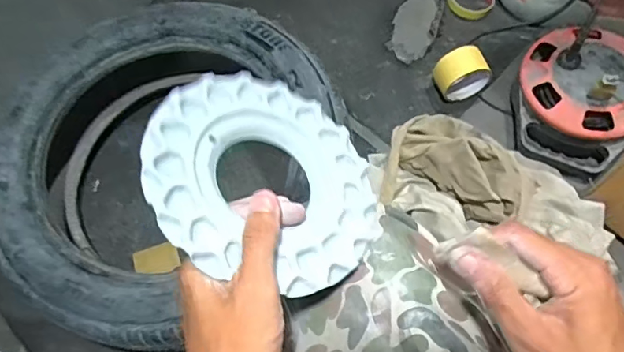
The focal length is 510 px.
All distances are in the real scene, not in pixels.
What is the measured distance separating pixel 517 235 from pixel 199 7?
63.4 cm

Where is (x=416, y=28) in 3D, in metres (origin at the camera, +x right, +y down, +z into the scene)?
(0.197, -0.279, 0.962)

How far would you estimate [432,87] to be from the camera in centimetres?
90.2

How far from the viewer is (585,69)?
78.2 centimetres

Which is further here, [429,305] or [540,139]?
[540,139]

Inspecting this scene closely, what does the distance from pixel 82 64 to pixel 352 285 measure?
0.606 meters

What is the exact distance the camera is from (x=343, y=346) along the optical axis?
1.174 ft

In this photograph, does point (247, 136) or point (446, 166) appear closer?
point (247, 136)

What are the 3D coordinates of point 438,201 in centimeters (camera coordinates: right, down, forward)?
(17.6, 3.6, 70.9)

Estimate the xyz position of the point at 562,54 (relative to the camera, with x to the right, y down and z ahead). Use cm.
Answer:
(38.9, -18.8, 79.2)

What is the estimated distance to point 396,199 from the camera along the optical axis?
2.448 feet

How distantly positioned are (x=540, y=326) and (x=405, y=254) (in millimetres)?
109

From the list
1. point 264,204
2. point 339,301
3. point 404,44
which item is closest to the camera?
point 264,204

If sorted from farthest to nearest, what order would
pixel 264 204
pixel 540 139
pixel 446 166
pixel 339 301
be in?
pixel 540 139 > pixel 446 166 > pixel 339 301 > pixel 264 204

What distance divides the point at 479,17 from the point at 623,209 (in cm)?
44.4

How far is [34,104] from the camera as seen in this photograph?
738mm

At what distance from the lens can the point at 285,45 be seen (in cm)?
74.2

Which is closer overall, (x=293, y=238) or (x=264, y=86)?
(x=293, y=238)

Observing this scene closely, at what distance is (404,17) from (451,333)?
751 mm

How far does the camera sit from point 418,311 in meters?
0.357

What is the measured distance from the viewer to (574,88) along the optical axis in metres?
0.780

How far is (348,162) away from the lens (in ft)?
1.282

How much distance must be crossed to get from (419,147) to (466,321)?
1.346ft
